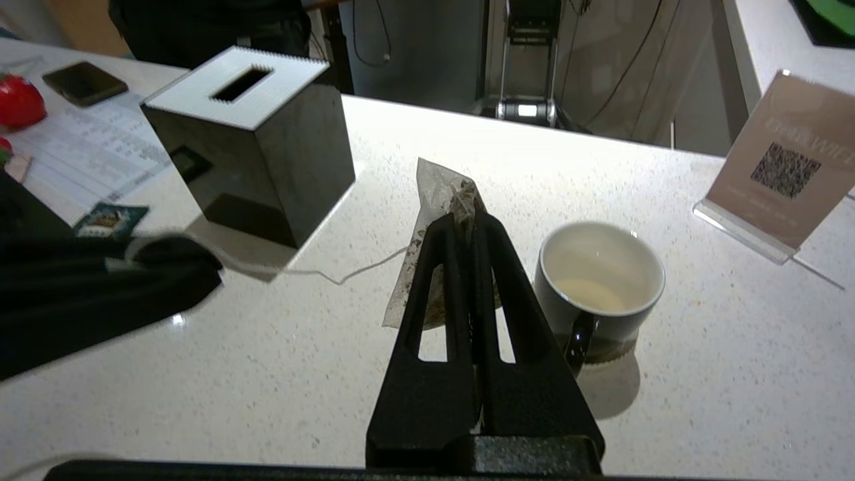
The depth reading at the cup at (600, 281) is 335 mm.
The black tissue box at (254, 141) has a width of 184 mm.
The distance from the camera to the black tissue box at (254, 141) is 364 mm.
